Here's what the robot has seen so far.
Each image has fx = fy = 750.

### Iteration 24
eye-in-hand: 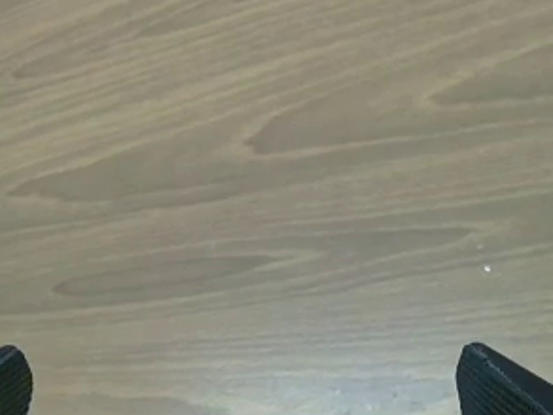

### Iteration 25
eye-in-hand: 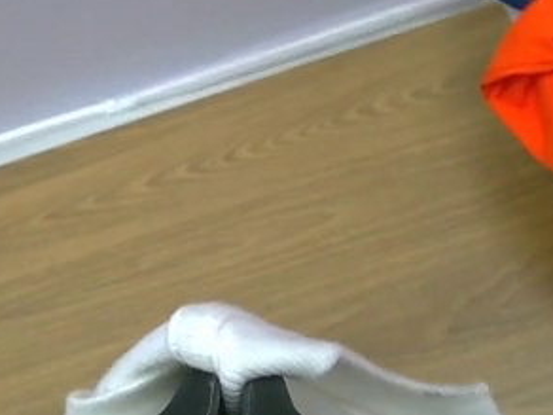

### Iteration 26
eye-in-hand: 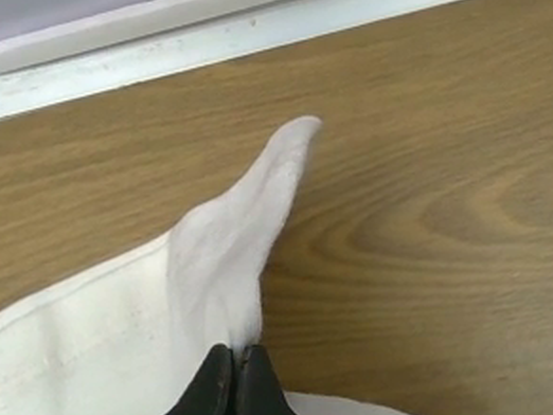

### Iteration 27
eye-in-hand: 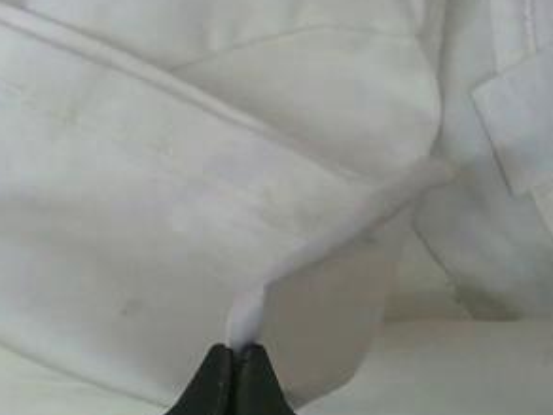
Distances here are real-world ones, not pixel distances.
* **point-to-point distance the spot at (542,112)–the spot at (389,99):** 40 mm
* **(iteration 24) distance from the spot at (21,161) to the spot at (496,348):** 345 mm
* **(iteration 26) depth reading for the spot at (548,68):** 207 mm
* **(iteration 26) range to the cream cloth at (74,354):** 214 mm
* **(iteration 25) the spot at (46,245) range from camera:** 591 mm
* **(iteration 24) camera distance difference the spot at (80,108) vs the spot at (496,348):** 172 mm
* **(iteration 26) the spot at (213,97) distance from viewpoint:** 225 mm
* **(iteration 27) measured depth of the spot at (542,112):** 197 mm
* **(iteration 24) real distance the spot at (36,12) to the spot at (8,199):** 145 mm
